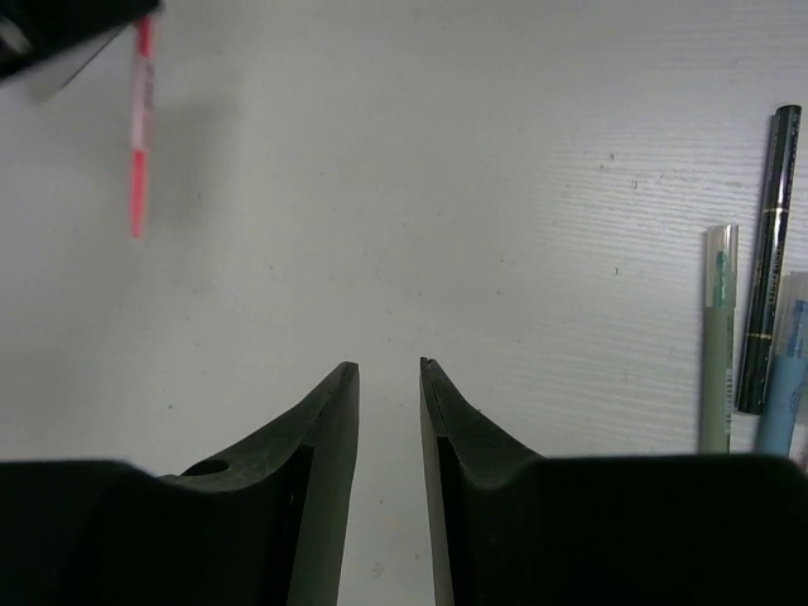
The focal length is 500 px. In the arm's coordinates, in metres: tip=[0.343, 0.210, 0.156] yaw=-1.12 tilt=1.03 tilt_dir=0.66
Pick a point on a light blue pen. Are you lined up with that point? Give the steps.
Light blue pen: pixel (789, 362)
Going straight down, the gripper lands at: (479, 368)
Gap right in the image: about 0.140 m
Gap up in the image: about 0.000 m
Image right, in the arm's axes = (cos(yaw), sin(yaw)) = (cos(-1.12), sin(-1.12)) = (0.436, -0.900)
Image up, in the arm's axes = (-sin(yaw), cos(yaw)) = (0.900, 0.436)
Move = gap right * image right + gap up * image up = 0.140 * (0.436, -0.900) + 0.000 * (0.900, 0.436) = (0.061, -0.126) m
Goal = tip + move = (0.343, 0.210) + (0.061, -0.126) = (0.404, 0.084) m
Length of the move = sqrt(0.061^2 + (-0.126)^2) = 0.140 m
Lined up (within 0.02 m)? 0.140 >= 0.02, so no
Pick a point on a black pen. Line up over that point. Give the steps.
Black pen: pixel (773, 226)
Going straight down, the gripper lands at: (479, 368)
Gap right in the image: about 0.139 m
Gap up in the image: about 0.062 m
Image right, in the arm's axes = (cos(yaw), sin(yaw)) = (cos(-1.12), sin(-1.12)) = (0.436, -0.900)
Image up, in the arm's axes = (-sin(yaw), cos(yaw)) = (0.900, 0.436)
Move = gap right * image right + gap up * image up = 0.139 * (0.436, -0.900) + 0.062 * (0.900, 0.436) = (0.116, -0.098) m
Goal = tip + move = (0.343, 0.210) + (0.116, -0.098) = (0.459, 0.112) m
Length of the move = sqrt(0.116^2 + (-0.098)^2) = 0.152 m
Lined up before moving (within 0.02 m)? 0.152 >= 0.02, so no
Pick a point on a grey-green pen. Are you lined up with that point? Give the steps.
Grey-green pen: pixel (722, 239)
Going straight down, the gripper lands at: (479, 368)
Gap right in the image: about 0.119 m
Gap up in the image: about 0.058 m
Image right, in the arm's axes = (cos(yaw), sin(yaw)) = (cos(-1.12), sin(-1.12)) = (0.436, -0.900)
Image up, in the arm's axes = (-sin(yaw), cos(yaw)) = (0.900, 0.436)
Move = gap right * image right + gap up * image up = 0.119 * (0.436, -0.900) + 0.058 * (0.900, 0.436) = (0.104, -0.082) m
Goal = tip + move = (0.343, 0.210) + (0.104, -0.082) = (0.447, 0.128) m
Length of the move = sqrt(0.104^2 + (-0.082)^2) = 0.132 m
Lined up (within 0.02 m)? 0.132 >= 0.02, so no
